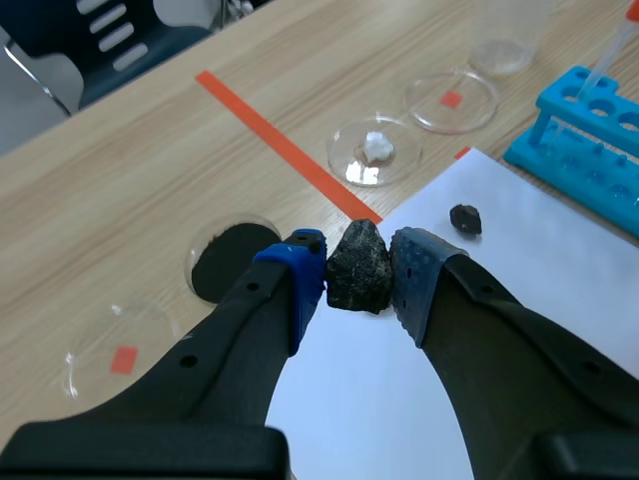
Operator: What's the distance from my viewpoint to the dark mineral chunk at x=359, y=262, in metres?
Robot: ~0.130 metres.
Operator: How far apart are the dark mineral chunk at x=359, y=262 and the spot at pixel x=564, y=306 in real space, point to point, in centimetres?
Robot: ~22.5 centimetres.
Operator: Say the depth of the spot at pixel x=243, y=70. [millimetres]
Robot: ~479 millimetres.
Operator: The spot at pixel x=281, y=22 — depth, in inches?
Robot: ~20.6 inches.
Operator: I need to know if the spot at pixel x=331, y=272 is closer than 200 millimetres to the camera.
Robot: Yes.
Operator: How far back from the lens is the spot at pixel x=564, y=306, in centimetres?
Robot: ~28.1 centimetres.
